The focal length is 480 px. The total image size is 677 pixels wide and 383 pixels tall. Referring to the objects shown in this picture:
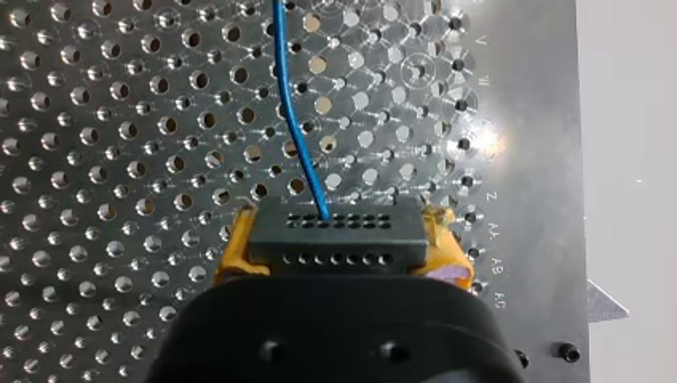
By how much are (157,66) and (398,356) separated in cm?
21.7

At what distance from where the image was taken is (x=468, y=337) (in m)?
0.076

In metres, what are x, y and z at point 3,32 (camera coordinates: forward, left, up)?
(0.238, 0.167, 0.085)

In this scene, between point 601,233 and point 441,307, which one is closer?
point 441,307

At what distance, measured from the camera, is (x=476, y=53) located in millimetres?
252

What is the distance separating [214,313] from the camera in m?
0.080

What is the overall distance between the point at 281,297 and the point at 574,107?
236 millimetres

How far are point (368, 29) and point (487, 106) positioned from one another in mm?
76

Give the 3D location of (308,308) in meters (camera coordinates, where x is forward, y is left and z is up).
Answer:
(0.081, 0.005, -0.017)

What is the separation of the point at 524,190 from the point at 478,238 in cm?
3.7

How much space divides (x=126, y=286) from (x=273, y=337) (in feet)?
0.726

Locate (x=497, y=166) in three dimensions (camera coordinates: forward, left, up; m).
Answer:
(0.267, -0.087, 0.021)

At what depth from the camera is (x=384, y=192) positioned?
265 mm

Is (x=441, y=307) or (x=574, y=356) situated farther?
(x=574, y=356)

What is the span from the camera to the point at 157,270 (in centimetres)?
26.8

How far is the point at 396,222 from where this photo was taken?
118mm

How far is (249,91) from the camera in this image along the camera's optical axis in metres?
0.247

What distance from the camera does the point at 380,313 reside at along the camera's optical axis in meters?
0.080

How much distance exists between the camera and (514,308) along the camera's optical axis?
0.283 metres

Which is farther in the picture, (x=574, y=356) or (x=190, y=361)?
(x=574, y=356)
